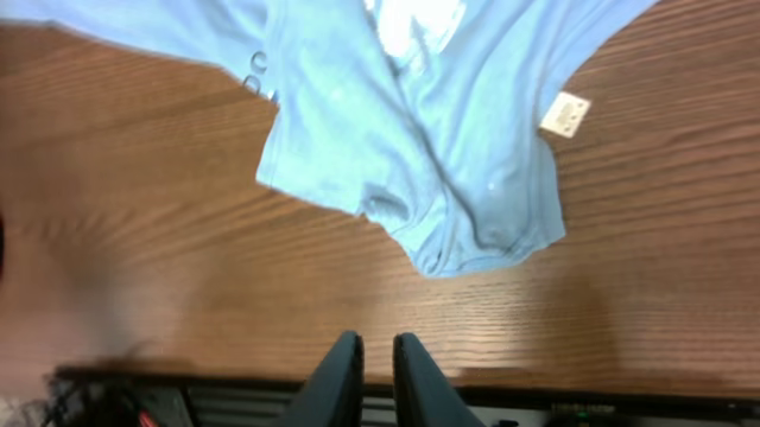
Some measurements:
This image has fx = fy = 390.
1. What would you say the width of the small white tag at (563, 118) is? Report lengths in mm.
Roughly 23 mm
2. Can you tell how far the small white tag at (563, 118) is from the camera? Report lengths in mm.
Roughly 265 mm
